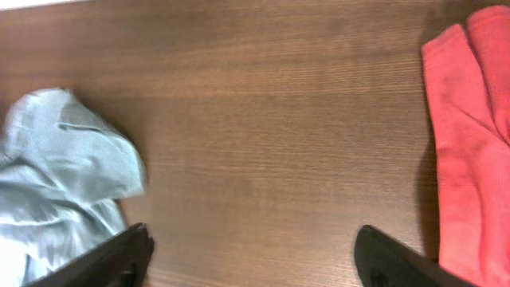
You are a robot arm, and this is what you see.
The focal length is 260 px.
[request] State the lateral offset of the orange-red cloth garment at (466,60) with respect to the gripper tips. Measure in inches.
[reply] 8.0 inches right
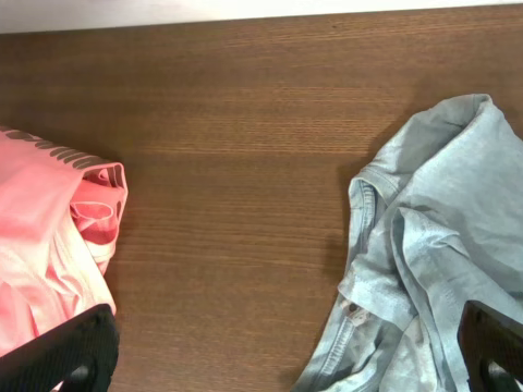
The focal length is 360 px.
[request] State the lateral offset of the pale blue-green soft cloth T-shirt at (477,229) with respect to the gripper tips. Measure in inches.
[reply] 5.9 inches right
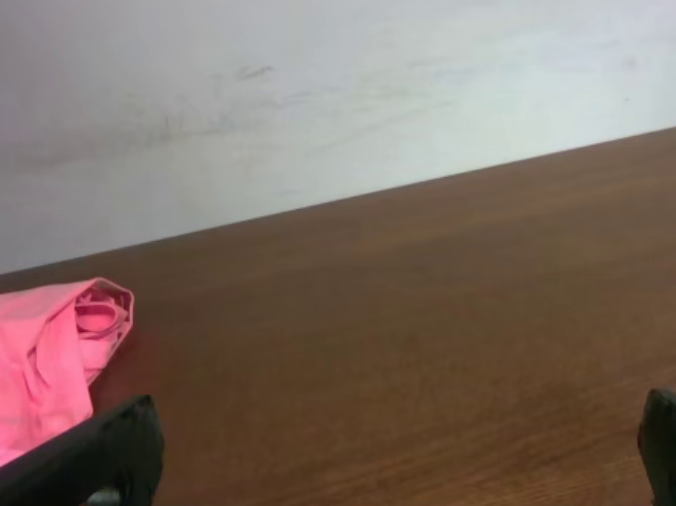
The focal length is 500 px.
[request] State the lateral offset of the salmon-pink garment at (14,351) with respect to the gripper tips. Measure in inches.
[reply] 11.1 inches left
